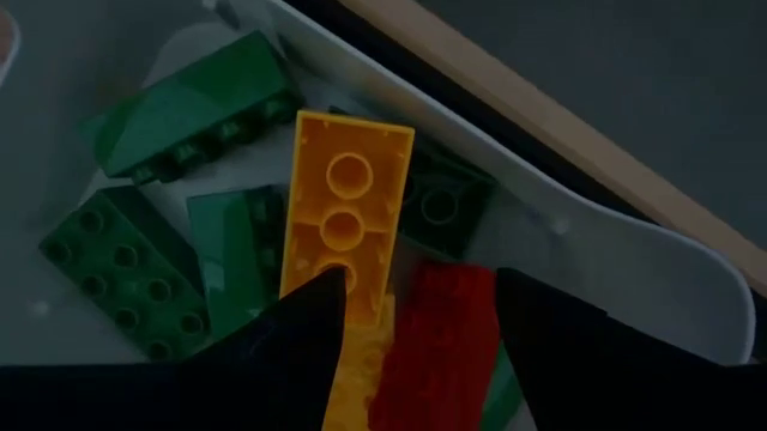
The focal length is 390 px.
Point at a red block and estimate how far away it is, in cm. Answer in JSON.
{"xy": [450, 323], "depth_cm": 12.9}
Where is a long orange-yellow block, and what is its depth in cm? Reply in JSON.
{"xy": [342, 196], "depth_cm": 10.9}
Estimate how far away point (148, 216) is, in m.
0.144
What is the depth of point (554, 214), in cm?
12.7
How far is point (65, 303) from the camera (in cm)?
16.4
